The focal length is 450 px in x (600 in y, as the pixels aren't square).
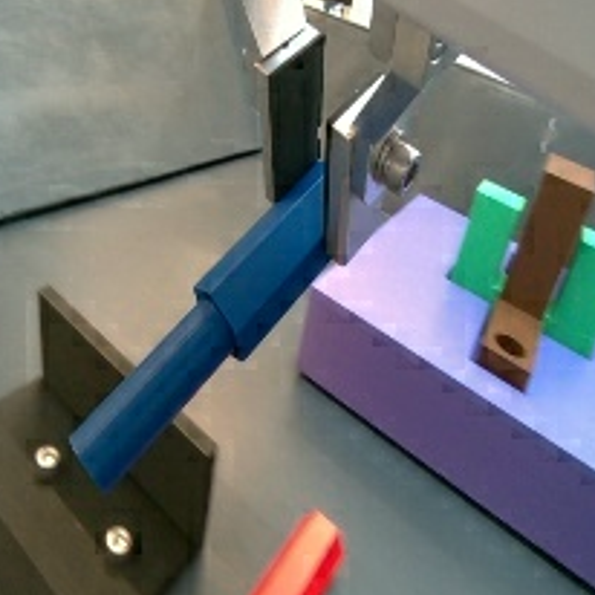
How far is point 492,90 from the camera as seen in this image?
0.503 m

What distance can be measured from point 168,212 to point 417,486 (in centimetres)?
29.8

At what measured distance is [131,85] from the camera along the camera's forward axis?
0.475 m

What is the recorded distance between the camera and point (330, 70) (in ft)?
1.906

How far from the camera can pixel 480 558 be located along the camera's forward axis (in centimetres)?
24.2

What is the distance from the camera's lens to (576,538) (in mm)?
237

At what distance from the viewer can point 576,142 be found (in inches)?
18.53

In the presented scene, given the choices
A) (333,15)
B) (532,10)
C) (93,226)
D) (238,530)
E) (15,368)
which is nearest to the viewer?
(532,10)

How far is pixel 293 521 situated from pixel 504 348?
15.3cm

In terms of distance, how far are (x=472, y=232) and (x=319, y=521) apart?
200 millimetres

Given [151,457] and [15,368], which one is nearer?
[151,457]

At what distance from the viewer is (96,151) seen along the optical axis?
0.426 meters

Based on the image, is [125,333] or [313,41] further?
[125,333]

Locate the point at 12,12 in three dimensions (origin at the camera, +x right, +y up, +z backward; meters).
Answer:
(-0.254, 0.191, -0.398)

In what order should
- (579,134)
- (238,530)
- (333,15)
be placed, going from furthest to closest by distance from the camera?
(333,15) > (579,134) > (238,530)

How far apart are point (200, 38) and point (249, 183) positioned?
0.167 m

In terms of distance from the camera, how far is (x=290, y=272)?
141 mm

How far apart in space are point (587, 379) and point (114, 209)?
392 mm

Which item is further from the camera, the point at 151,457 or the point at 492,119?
the point at 492,119

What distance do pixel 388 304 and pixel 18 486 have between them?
0.216 meters

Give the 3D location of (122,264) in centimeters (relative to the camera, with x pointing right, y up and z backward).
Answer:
(-13.9, 2.0, -35.7)

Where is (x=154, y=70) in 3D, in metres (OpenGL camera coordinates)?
(-0.161, 0.191, -0.504)

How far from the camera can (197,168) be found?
53.0 cm
